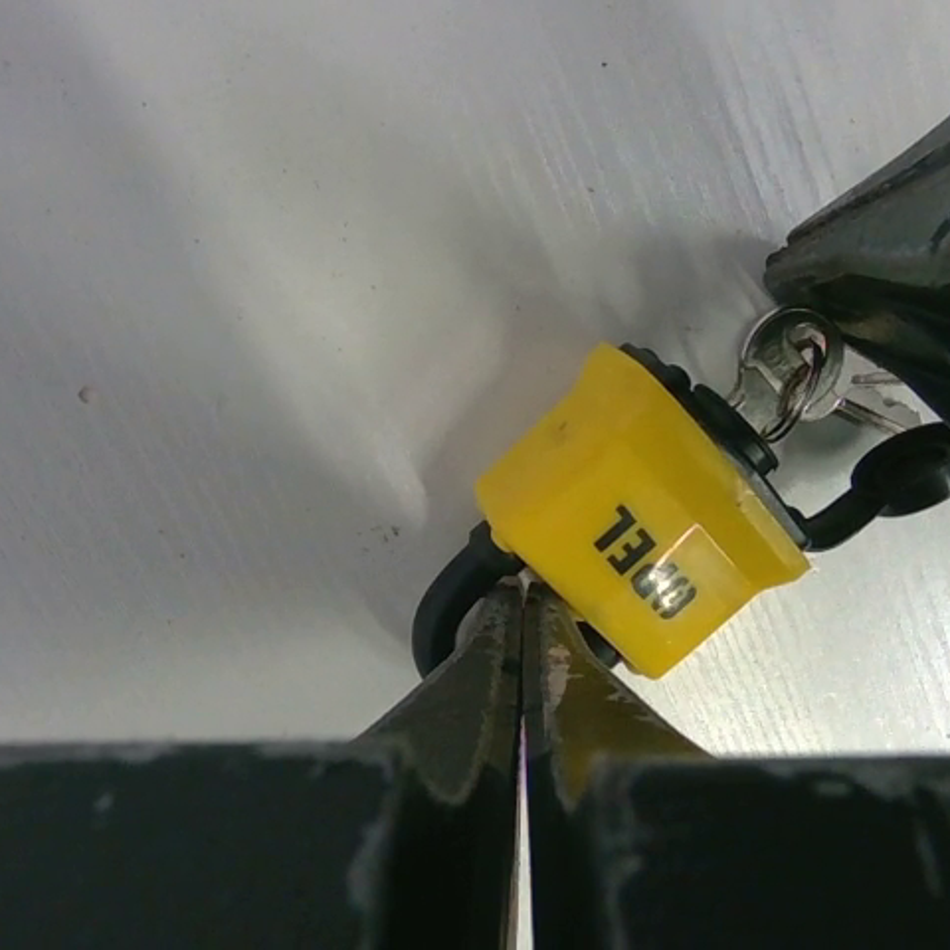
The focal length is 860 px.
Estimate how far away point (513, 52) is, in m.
0.136
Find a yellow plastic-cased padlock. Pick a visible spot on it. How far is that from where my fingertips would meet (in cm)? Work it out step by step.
Where the fingertips would meet: pixel (523, 585), depth ≈ 14.9 cm
Yellow plastic-cased padlock: pixel (616, 495), depth ≈ 12.7 cm
Ahead = object depth - fingertip depth = 12.7 - 14.9 = -2.2 cm
Right of the fingertips ≈ 1.4 cm
Down from the fingertips ≈ -1.6 cm
Total distance = √(ahead² + right² + down²) = √((-2.2)² + 1.4² + (-1.6)²) = 3.1 cm
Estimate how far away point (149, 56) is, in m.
0.124
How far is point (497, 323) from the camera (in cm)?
14.4
